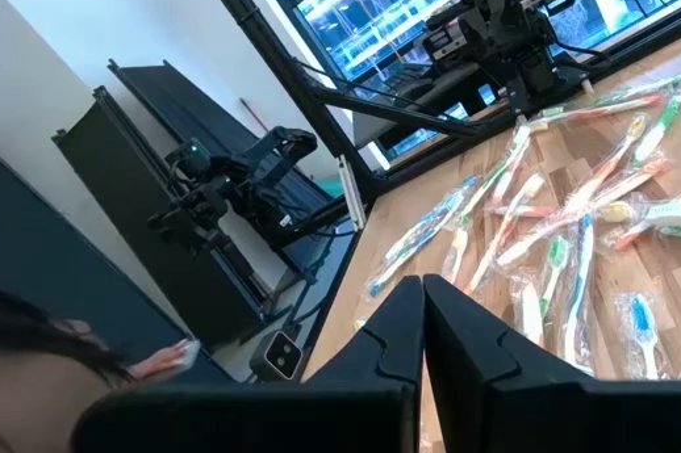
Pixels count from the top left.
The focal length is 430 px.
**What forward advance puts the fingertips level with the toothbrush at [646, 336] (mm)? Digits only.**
135

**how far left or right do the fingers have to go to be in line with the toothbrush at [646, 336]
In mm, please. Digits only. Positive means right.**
+158

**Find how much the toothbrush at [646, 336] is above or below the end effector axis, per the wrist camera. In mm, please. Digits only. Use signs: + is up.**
-116

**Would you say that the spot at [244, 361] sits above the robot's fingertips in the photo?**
no

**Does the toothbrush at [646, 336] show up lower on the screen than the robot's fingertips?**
yes

